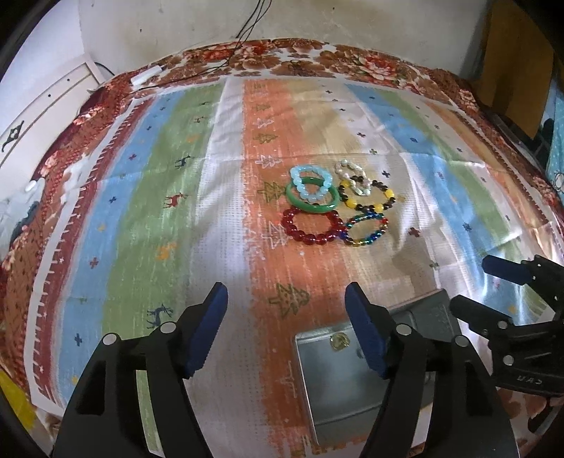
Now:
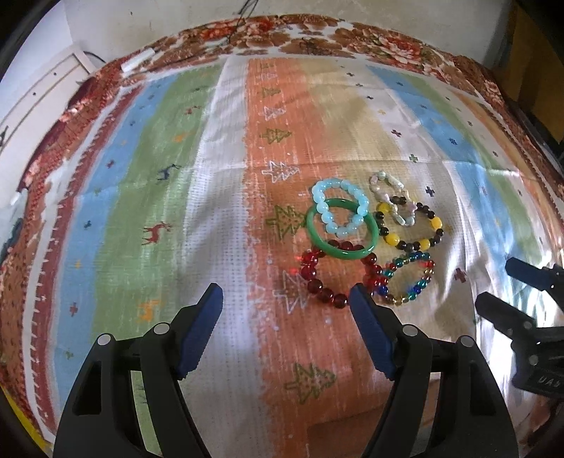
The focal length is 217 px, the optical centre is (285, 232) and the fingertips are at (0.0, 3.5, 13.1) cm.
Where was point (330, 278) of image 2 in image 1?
[303, 226]
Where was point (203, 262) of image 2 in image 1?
[212, 216]
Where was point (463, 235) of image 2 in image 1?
[415, 203]
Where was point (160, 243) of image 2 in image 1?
[178, 206]
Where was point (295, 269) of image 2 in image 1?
[277, 221]
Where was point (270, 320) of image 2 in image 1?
[259, 253]
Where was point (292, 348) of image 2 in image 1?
[275, 272]
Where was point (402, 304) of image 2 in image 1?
[360, 246]
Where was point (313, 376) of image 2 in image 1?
[292, 293]
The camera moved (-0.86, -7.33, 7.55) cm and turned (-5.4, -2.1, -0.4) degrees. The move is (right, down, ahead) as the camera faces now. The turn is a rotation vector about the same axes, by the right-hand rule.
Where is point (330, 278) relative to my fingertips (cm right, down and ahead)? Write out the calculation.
In image 1: (303, 226)
Lens distortion: small
Without the rotation = (303, 226) rotated by (5.4, 2.1, 0.4) degrees = (311, 206)
Parallax in y = 206 - 278 = -72 px
Pixels from centre = 206 - 232 = -26 px
Depth = (focal length * move down - pixels from centre * move ahead) / parallax = (217 * (-7.33) - (-26) * 7.55) / (-72) = (-1590.61 - (-196.3)) / (-72) = -1394.31 / (-72) = 19.4 cm
Right of the camera = (x - centre x) * depth / focal length = (330 - 285) * 19.4 / 217 = 4.0 cm
Down from the camera = (y - centre y) * depth / focal length = (278 - 232) * 19.4 / 217 = 4.1 cm
Offset = (right, down, depth) - fingertips = (4.0, 4.1, 19.4) - (0.0, 3.5, 13.1) = (4.0, 0.6, 6.3) cm
Between the fingers? no
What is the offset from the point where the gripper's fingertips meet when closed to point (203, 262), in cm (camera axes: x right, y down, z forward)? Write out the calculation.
In image 1: (212, 216)
Lens distortion: small
Without the rotation = (212, 216) rotated by (5.4, 2.1, 0.4) degrees = (220, 195)
Parallax in y = 195 - 262 = -67 px
Pixels from centre = 195 - 232 = -37 px
Depth = (focal length * move down - pixels from centre * move ahead) / parallax = (217 * (-7.33) - (-37) * 7.55) / (-67) = (-1590.61 - (-279.35)) / (-67) = -1311.26 / (-67) = 19.6 cm
Right of the camera ~ -7.8 cm
Down from the camera ~ 2.9 cm
Offset = (right, down, depth) - fingertips = (-7.8, 2.9, 19.6) - (0.0, 3.5, 13.1) = (-7.8, -0.6, 6.5) cm
Between the fingers? no
